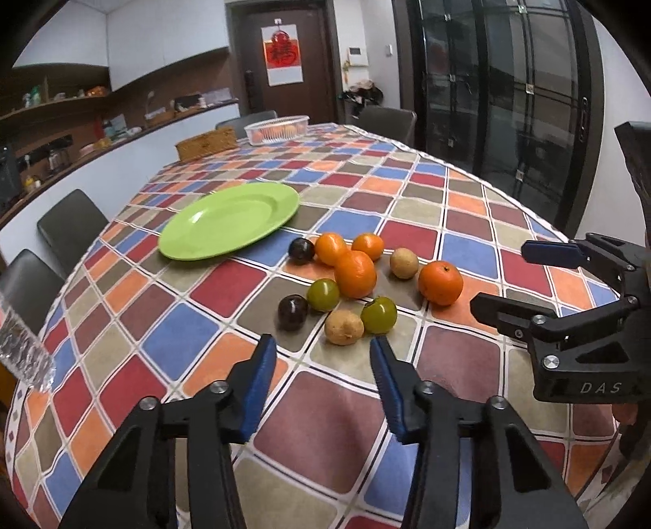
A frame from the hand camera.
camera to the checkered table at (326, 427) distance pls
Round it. about 14 cm
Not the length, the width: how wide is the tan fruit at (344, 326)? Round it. about 3 cm
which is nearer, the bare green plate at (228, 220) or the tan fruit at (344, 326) the tan fruit
